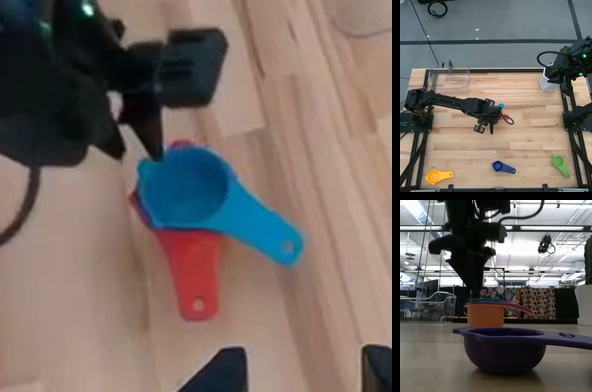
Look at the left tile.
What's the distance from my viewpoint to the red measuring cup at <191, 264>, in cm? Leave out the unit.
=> 50.7
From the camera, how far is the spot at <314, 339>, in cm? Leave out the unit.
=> 52.5
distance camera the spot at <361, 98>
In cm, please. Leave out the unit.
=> 62.3
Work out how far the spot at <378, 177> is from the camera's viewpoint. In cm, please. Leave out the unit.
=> 58.3
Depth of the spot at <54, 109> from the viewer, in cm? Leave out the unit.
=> 35.2
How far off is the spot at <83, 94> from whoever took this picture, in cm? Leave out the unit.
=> 38.5
